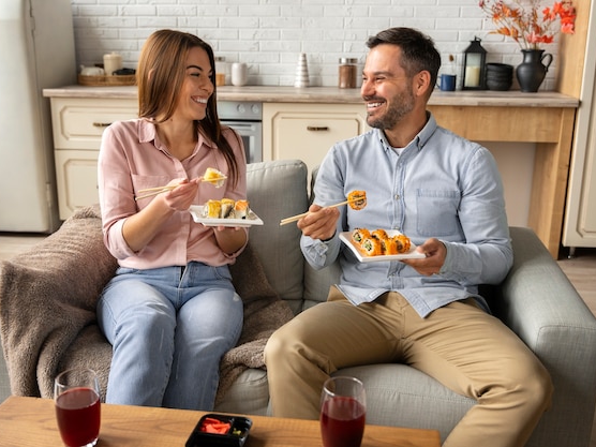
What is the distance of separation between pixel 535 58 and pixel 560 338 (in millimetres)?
2515

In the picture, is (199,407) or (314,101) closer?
(199,407)

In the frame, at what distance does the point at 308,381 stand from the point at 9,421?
2.19ft

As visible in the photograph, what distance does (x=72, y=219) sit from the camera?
2194 millimetres

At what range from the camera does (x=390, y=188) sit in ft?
6.45

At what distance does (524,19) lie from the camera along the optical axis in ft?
12.8

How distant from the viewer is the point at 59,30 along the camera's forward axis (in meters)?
4.02

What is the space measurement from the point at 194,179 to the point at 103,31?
2.79 m

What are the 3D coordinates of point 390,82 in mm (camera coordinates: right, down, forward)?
(268, -409, 2000)

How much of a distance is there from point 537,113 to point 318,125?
1108mm

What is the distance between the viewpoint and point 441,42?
4032 millimetres

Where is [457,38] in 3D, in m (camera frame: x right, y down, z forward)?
(0.92, -1.08, 4.02)

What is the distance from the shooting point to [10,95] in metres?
3.77

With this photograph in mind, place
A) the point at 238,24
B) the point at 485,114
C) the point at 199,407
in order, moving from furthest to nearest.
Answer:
1. the point at 238,24
2. the point at 485,114
3. the point at 199,407

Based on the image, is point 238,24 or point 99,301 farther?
point 238,24

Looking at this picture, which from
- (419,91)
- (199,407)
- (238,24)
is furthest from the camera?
(238,24)

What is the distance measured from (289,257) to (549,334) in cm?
82

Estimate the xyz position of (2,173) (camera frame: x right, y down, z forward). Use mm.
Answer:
(-1689, -288, 3914)

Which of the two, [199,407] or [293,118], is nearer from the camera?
[199,407]

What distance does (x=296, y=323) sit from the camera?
69.0 inches

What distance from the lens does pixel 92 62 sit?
14.2 feet

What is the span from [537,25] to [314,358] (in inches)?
114

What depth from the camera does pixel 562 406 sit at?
1685 millimetres
